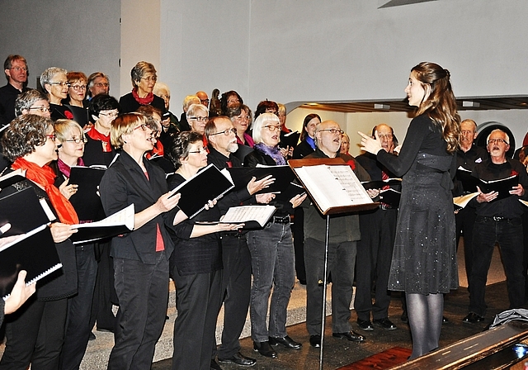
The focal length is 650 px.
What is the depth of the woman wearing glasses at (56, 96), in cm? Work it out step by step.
Opposite edges: (52, 67), (59, 119)
Actual span ≈ 37.5 cm
Span in pixels = √((59 - 52)² + (119 - 67)²) = 52 px
Depth = focal length × actual span / span in pixels = 650 × 37.5 / 52 = 468.8 cm
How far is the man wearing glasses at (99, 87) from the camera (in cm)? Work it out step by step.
Opposite edges: (93, 72), (93, 97)
Actual span ≈ 21.7 cm
Span in pixels = 97 - 72 = 25 px
Depth = focal length × actual span / span in pixels = 650 × 21.7 / 25 = 564.2 cm
